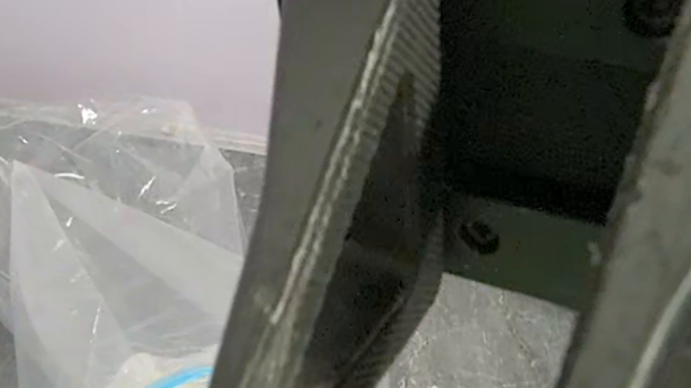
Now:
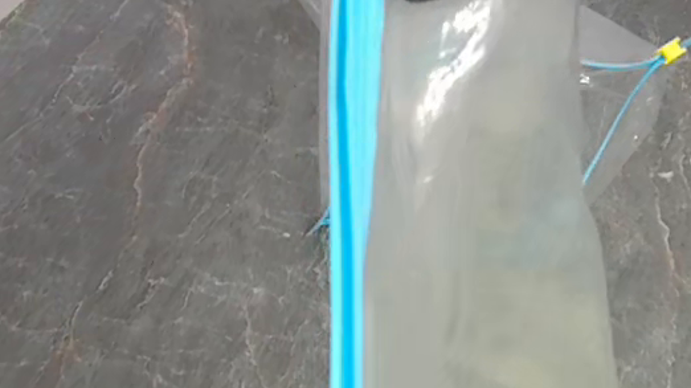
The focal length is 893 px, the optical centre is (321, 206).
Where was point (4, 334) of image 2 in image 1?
out of view
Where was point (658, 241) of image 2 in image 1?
out of view
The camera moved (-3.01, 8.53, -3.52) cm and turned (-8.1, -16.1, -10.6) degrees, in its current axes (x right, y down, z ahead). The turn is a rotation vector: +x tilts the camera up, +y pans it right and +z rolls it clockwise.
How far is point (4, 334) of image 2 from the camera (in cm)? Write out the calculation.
In image 1: out of view, so can't triangulate
Depth ≈ 48.2 cm
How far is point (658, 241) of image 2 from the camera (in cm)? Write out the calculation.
In image 1: out of view, so can't triangulate
Depth ≈ 50.1 cm
